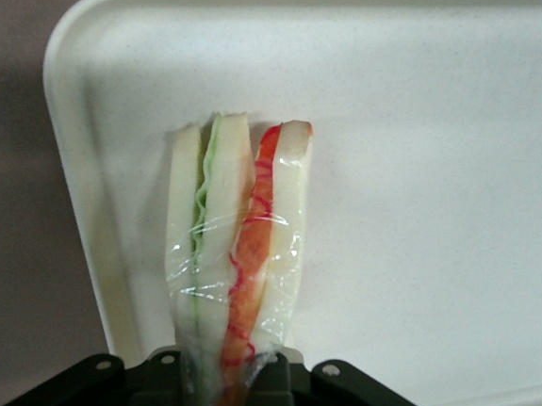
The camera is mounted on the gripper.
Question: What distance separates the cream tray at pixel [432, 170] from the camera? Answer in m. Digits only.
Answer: 0.176

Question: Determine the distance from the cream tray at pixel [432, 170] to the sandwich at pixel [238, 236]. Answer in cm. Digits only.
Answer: 11.3

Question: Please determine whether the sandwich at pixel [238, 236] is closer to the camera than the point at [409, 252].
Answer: Yes

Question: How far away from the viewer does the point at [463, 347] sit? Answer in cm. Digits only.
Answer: 22.5

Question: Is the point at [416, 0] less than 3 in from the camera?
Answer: No

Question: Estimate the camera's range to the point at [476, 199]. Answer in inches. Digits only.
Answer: 7.4

